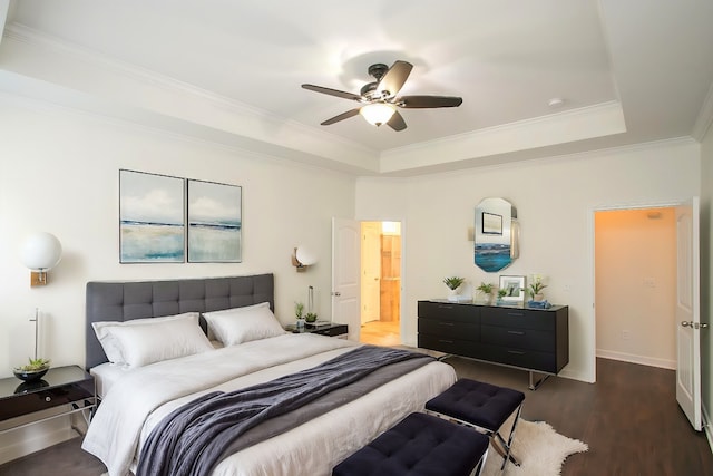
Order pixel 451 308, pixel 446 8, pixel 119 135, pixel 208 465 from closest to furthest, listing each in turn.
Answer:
pixel 208 465
pixel 446 8
pixel 119 135
pixel 451 308

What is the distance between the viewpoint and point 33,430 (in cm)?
298

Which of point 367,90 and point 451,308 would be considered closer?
point 367,90

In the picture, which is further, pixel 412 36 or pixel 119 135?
pixel 119 135

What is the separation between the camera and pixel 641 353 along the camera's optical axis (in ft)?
17.7

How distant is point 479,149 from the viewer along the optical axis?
188 inches

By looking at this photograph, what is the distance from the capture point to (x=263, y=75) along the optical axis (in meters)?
3.29

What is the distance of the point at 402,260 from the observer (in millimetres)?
6164

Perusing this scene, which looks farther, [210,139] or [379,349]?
[210,139]

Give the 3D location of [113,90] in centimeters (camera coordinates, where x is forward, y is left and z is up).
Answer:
(310, 189, 114)

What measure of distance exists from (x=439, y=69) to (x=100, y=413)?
344cm

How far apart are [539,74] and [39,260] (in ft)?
13.4

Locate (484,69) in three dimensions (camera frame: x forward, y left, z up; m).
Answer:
(3.16, -1.01, 1.33)

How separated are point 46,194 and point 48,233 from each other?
1.12ft

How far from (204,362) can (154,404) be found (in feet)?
2.33

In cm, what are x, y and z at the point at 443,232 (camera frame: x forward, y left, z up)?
(580, -127, 8)

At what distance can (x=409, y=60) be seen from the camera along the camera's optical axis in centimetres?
302

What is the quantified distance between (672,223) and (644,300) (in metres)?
1.07

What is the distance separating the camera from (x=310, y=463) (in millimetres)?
1975

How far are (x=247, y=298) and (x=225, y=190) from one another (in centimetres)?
122

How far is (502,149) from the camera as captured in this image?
15.1 ft

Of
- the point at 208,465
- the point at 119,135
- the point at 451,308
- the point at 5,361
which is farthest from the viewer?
the point at 451,308

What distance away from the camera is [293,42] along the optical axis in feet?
9.18
